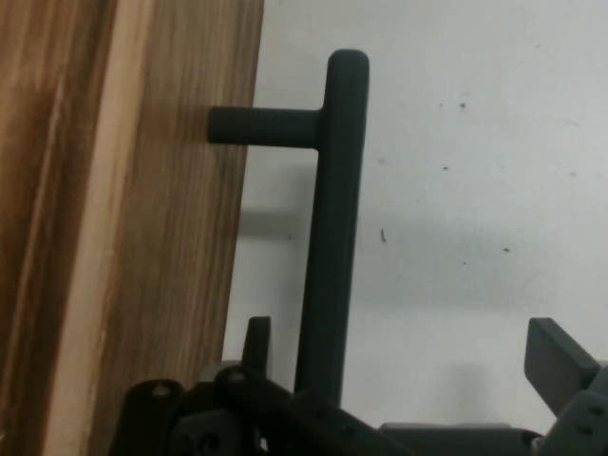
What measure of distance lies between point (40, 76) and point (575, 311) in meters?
0.214

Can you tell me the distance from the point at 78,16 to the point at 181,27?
0.041 metres

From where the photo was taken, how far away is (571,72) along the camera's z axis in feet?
0.849

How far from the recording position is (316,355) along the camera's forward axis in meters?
0.182

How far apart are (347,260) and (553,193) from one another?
0.377ft

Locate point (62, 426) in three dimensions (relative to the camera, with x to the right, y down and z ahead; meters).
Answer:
(-0.056, 0.046, 0.133)

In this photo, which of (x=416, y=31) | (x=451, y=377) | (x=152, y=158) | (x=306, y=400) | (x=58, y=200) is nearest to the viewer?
(x=306, y=400)

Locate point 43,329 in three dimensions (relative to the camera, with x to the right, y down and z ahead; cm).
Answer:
(-6.0, 2.3, 13.3)

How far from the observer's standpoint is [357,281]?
0.839 ft

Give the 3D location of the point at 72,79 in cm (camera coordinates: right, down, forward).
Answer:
(-5.6, -3.6, 14.1)

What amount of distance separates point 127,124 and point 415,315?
15.1cm

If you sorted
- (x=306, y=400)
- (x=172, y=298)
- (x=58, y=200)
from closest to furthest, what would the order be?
(x=306, y=400)
(x=58, y=200)
(x=172, y=298)

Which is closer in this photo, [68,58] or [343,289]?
[68,58]

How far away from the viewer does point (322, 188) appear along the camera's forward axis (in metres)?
0.190

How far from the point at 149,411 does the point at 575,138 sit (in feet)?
0.713

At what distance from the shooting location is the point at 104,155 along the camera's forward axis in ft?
0.477

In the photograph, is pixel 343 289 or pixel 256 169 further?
pixel 256 169

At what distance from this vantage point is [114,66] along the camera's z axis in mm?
149

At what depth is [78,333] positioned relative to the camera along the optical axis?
137 mm

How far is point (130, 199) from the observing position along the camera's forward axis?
0.495ft

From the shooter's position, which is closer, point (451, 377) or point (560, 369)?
point (560, 369)

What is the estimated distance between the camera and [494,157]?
0.257 meters
